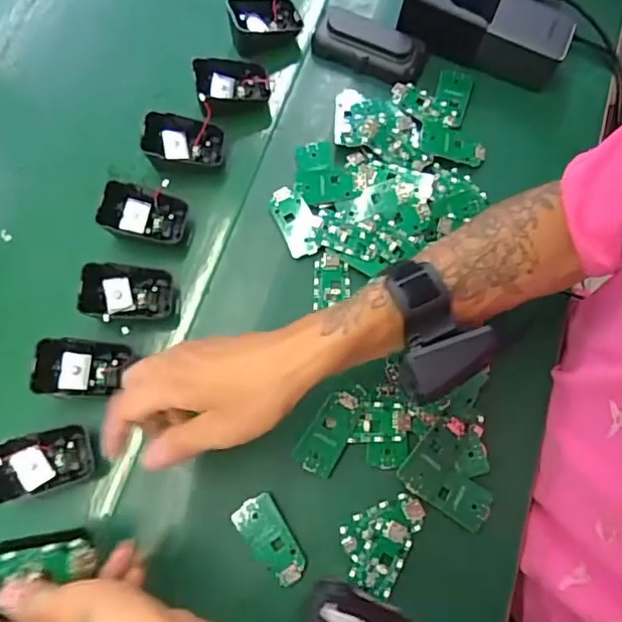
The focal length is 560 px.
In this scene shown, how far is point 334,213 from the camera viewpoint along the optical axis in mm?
480

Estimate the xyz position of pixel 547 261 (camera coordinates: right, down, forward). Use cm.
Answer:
(16.0, -3.4, 36.9)

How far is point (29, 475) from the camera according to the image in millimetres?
420

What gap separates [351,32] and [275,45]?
7.6 centimetres

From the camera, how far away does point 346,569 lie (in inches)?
16.15

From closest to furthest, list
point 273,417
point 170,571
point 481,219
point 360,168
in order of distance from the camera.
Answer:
1. point 273,417
2. point 481,219
3. point 170,571
4. point 360,168

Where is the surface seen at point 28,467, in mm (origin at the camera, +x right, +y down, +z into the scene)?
(-206, 114, 422)

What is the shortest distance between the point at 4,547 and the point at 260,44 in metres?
0.458

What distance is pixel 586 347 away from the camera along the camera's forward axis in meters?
0.383

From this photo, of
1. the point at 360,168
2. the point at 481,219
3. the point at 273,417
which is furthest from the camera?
the point at 360,168

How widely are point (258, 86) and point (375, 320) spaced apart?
28.3 cm

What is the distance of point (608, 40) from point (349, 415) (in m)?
0.468

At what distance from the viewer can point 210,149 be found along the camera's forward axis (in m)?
0.506

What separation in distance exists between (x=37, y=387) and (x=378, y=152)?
333mm

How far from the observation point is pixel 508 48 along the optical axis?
1.664 feet

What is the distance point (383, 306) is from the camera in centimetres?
35.5

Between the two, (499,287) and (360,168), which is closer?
(499,287)

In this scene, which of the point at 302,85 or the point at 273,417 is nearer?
the point at 273,417

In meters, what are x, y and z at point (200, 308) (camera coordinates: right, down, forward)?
(-0.092, -0.002, 0.473)

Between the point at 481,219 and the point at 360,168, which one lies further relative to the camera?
the point at 360,168

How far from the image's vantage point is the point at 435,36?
524 mm

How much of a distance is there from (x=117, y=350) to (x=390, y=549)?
10.18 inches

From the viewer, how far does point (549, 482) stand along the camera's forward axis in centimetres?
40.7
